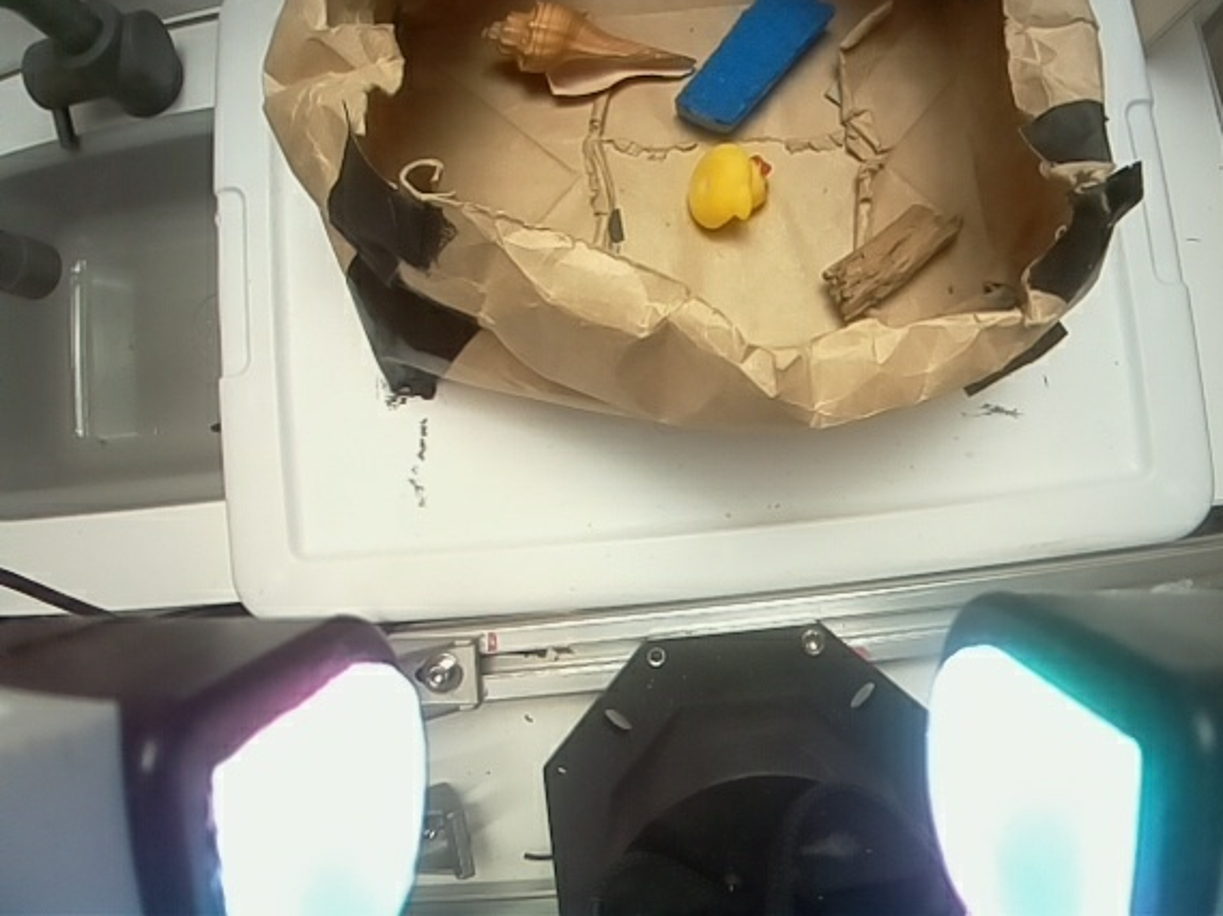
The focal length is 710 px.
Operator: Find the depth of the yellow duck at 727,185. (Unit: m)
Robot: 0.274 m
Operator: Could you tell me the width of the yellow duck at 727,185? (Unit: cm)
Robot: 2.8 cm
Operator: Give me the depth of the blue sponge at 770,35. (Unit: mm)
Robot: 279 mm
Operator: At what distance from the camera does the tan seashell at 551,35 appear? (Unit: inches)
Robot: 10.8 in
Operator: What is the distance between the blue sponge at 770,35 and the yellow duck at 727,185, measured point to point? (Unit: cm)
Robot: 6.6 cm
